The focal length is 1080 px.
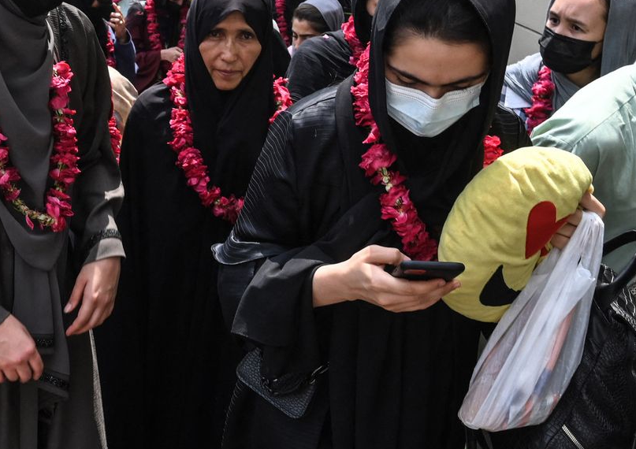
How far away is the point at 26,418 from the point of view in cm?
259

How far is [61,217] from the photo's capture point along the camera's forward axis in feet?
8.27

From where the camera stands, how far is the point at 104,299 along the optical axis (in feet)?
8.60

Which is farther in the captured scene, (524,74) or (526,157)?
(524,74)

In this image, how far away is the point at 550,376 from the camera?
7.42 feet

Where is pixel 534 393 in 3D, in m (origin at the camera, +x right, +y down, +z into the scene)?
(0.44, 0.34, 2.24)

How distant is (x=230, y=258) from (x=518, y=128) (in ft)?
2.37

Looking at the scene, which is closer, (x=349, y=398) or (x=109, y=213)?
(x=349, y=398)

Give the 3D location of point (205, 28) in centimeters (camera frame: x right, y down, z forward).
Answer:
(-33, -58, 318)

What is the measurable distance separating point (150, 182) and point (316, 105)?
92cm

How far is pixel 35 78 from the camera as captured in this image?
2.47 meters

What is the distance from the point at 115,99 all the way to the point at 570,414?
7.25 feet

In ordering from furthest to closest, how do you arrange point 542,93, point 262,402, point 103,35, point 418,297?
point 103,35 > point 542,93 > point 262,402 > point 418,297

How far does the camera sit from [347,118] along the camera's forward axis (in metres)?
2.28

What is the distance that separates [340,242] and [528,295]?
1.31 ft

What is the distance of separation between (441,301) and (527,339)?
0.20m

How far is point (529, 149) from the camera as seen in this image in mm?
2157

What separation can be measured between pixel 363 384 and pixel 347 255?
0.28m

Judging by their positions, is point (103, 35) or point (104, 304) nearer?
point (104, 304)

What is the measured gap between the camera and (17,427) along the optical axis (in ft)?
8.61

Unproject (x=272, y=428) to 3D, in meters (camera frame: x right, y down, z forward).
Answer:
(-0.10, 0.46, 2.41)

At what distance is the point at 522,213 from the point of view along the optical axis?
208 centimetres

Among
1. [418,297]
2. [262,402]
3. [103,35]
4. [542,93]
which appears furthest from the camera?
[103,35]
